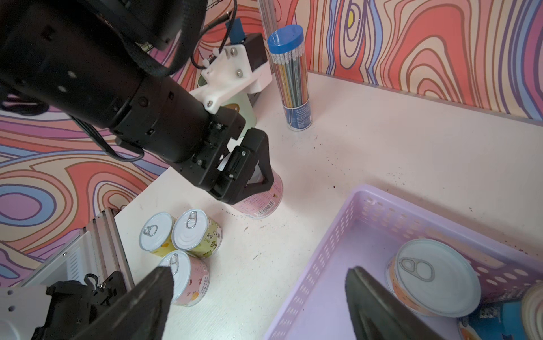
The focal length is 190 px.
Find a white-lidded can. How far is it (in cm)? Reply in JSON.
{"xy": [155, 234], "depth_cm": 37.3}
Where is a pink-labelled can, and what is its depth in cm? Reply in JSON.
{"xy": [189, 268], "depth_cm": 31.2}
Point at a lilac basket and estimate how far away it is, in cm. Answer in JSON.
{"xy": [377, 221], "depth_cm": 30.8}
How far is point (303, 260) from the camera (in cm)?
32.6
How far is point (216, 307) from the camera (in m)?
0.325
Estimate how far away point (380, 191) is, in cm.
27.5
